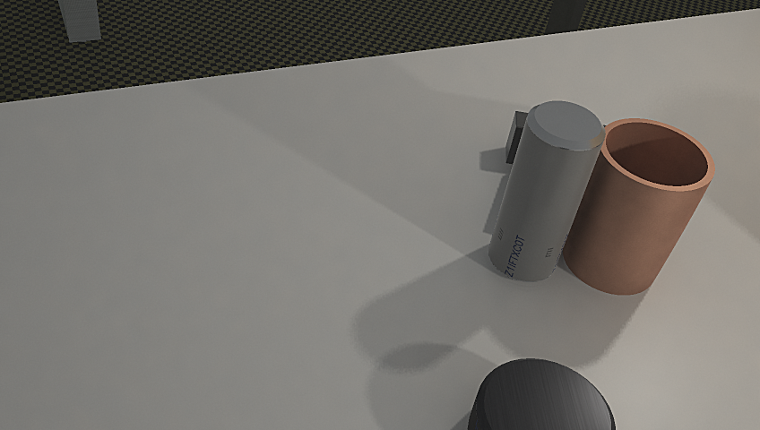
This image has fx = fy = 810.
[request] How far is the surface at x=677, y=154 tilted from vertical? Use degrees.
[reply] 1 deg
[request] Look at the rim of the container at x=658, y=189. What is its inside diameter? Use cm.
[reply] 7.2 cm
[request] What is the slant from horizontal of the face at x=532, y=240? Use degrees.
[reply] 90 deg
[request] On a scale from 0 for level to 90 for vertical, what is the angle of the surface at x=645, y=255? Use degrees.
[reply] 88 deg
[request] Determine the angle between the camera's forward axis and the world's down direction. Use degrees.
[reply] 48 deg
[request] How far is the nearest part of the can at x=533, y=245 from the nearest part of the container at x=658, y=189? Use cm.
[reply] 0.6 cm
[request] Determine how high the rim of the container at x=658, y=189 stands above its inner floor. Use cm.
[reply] 10.6 cm
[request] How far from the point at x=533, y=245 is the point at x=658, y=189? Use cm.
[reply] 9.4 cm
